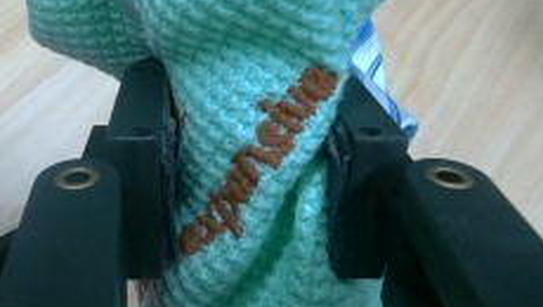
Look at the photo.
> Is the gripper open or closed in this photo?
Partly open, around an item
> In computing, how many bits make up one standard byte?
A standard byte is made up of eight bits.
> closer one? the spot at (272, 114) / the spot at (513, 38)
The spot at (272, 114) is nearer the lens.
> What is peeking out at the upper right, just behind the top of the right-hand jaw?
It is a piece of blue and white striped material that looks like cloth.
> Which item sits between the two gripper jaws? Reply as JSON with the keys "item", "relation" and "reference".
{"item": "mint-green textured cloth", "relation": "between", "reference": "gripper jaws"}
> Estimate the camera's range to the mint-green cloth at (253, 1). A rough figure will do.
Close to 8 cm.
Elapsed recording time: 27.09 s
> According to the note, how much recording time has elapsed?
27.09 s
